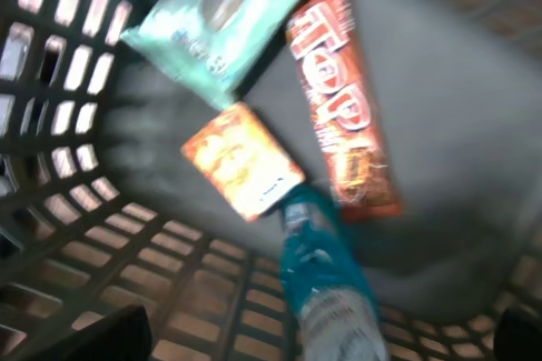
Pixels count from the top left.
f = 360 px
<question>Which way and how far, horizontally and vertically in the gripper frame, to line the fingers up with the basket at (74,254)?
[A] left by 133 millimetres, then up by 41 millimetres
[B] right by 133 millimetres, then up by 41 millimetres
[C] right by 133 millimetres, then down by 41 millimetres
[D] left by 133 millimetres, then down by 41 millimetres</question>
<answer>D</answer>
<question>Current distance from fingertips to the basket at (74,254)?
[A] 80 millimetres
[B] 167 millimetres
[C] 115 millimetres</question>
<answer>B</answer>
